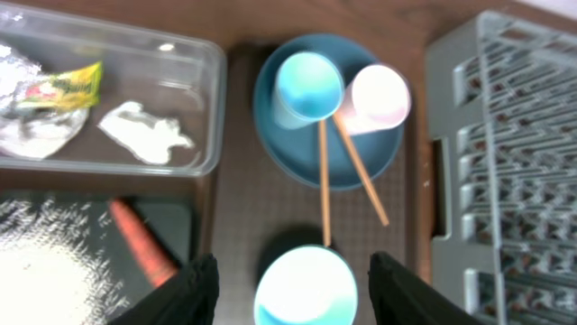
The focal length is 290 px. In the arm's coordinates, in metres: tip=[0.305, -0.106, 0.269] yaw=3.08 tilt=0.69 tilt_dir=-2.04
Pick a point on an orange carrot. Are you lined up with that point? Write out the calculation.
Orange carrot: at (159, 267)
Going straight down, the gripper lands at: (218, 226)
Error right in the image ≈ -0.061 m
Error up in the image ≈ -0.043 m
Image right, in the arm's axes = (cos(yaw), sin(yaw)) = (cos(3.08), sin(3.08)) = (-0.998, 0.062)
Image up, in the arm's axes = (-sin(yaw), cos(yaw)) = (-0.062, -0.998)
Move = error right × image right + error up × image up = -0.061 × (-0.998, 0.062) + (-0.043) × (-0.062, -0.998) = (0.064, 0.039) m
Target = tip + move = (0.305, -0.106) + (0.064, 0.039) = (0.369, -0.067) m
Distance to move = √(0.064² + 0.039²) = 0.075 m
Lined up (within 0.02 m)? 0.075 ≥ 0.02, so no
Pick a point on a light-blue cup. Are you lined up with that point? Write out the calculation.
Light-blue cup: at (309, 85)
Going straight down, the gripper lands at: (218, 226)
Error right in the image ≈ 0.090 m
Error up in the image ≈ 0.166 m
Image right, in the arm's axes = (cos(yaw), sin(yaw)) = (cos(3.08), sin(3.08)) = (-0.998, 0.062)
Image up, in the arm's axes = (-sin(yaw), cos(yaw)) = (-0.062, -0.998)
Move = error right × image right + error up × image up = 0.090 × (-0.998, 0.062) + 0.166 × (-0.062, -0.998) = (-0.100, -0.160) m
Target = tip + move = (0.305, -0.106) + (-0.100, -0.160) = (0.205, -0.266) m
Distance to move = √((-0.100)² + (-0.160)²) = 0.189 m
Lined up (within 0.02 m)? 0.189 ≥ 0.02, so no
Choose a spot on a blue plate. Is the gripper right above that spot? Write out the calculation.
Blue plate: at (291, 144)
Going straight down, the gripper lands at: (218, 226)
Error right in the image ≈ 0.089 m
Error up in the image ≈ 0.107 m
Image right, in the arm's axes = (cos(yaw), sin(yaw)) = (cos(3.08), sin(3.08)) = (-0.998, 0.062)
Image up, in the arm's axes = (-sin(yaw), cos(yaw)) = (-0.062, -0.998)
Move = error right × image right + error up × image up = 0.089 × (-0.998, 0.062) + 0.107 × (-0.062, -0.998) = (-0.095, -0.101) m
Target = tip + move = (0.305, -0.106) + (-0.095, -0.101) = (0.210, -0.207) m
Distance to move = √((-0.095)² + (-0.101)²) = 0.139 m
Lined up (within 0.02 m)? 0.139 ≥ 0.02, so no
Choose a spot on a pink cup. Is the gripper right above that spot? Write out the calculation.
Pink cup: at (373, 111)
Going straight down, the gripper lands at: (218, 226)
Error right in the image ≈ 0.163 m
Error up in the image ≈ 0.135 m
Image right, in the arm's axes = (cos(yaw), sin(yaw)) = (cos(3.08), sin(3.08)) = (-0.998, 0.062)
Image up, in the arm's axes = (-sin(yaw), cos(yaw)) = (-0.062, -0.998)
Move = error right × image right + error up × image up = 0.163 × (-0.998, 0.062) + 0.135 × (-0.062, -0.998) = (-0.171, -0.125) m
Target = tip + move = (0.305, -0.106) + (-0.171, -0.125) = (0.134, -0.231) m
Distance to move = √((-0.171)² + (-0.125)²) = 0.212 m
Lined up (within 0.02 m)? 0.212 ≥ 0.02, so no
